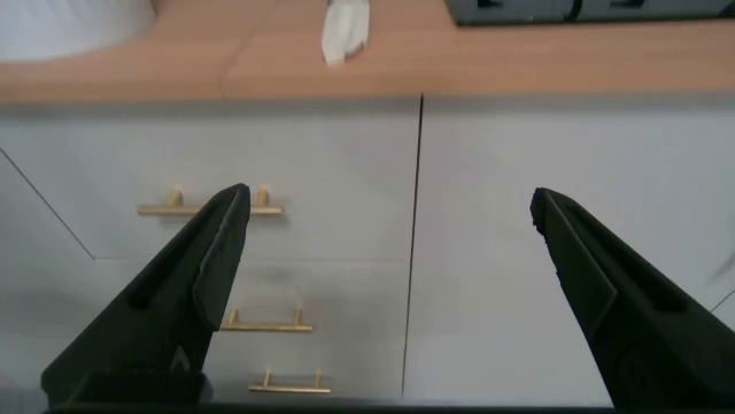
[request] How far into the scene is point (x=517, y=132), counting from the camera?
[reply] 322 millimeters
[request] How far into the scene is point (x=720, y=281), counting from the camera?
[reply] 496 millimeters
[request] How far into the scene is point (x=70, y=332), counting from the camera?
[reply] 663 millimeters
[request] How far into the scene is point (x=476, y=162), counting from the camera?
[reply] 351 millimeters
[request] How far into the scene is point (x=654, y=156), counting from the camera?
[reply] 336 millimeters
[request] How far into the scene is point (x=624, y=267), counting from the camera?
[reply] 91 millimeters
